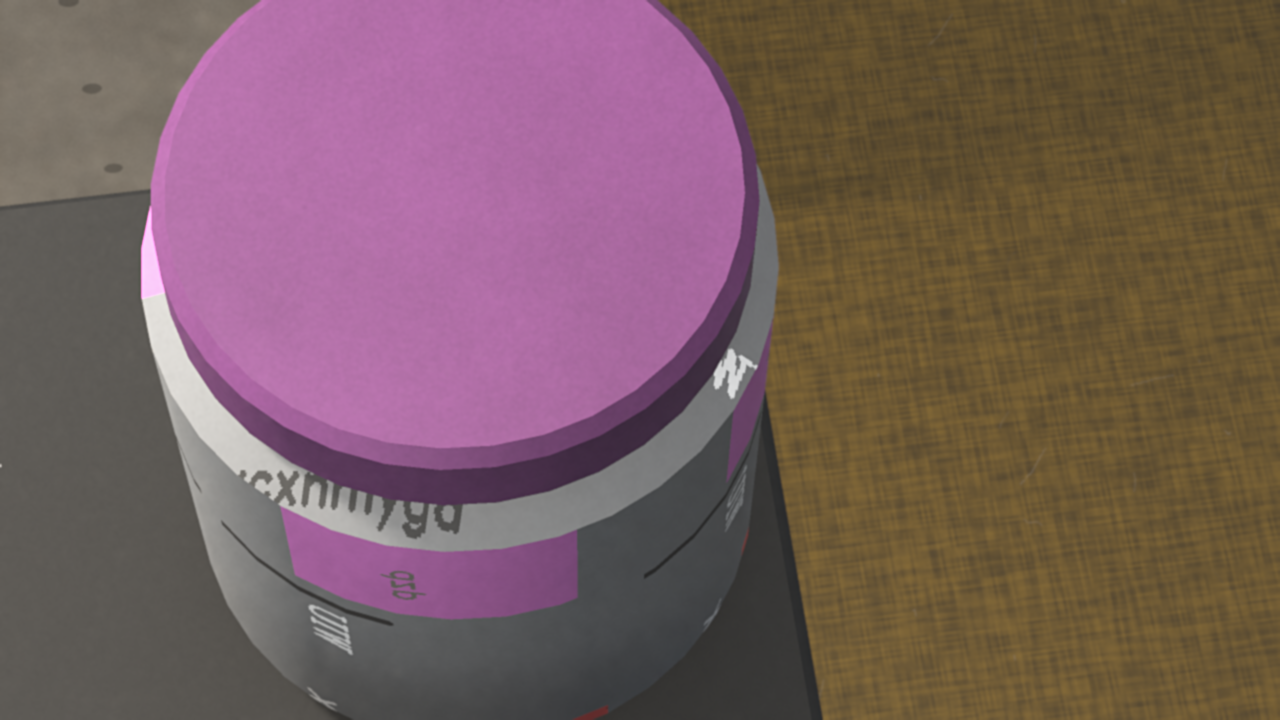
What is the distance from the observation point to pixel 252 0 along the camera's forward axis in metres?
1.079

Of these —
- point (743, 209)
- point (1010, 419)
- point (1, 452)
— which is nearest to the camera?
point (743, 209)

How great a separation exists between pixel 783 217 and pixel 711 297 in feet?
2.858

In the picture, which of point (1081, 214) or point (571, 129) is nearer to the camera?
point (571, 129)

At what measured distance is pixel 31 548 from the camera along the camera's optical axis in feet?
1.631

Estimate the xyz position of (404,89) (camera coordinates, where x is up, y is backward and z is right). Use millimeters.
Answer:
(35, -417, -30)

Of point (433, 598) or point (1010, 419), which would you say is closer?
point (433, 598)

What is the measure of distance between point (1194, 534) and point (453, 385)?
852mm

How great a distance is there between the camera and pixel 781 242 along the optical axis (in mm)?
1268

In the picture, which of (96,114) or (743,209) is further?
(96,114)

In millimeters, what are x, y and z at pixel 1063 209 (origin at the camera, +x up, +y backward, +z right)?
(60, -1277, 168)

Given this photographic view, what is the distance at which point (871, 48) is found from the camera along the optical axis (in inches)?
51.50

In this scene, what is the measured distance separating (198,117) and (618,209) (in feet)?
0.183

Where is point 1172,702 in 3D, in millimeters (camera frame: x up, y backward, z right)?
(-126, -1187, 196)

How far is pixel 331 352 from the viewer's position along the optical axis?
40.1 centimetres

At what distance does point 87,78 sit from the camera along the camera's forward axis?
1.108m

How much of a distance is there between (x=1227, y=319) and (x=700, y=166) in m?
0.872

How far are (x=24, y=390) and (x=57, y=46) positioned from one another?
23.50 inches

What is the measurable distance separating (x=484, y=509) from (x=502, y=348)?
2.2 cm

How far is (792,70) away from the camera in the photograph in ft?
4.275

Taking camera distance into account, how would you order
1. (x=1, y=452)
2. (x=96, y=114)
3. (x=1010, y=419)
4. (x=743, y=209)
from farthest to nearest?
(x=1010, y=419) > (x=96, y=114) > (x=1, y=452) > (x=743, y=209)

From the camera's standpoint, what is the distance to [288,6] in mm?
423

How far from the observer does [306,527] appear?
416 millimetres
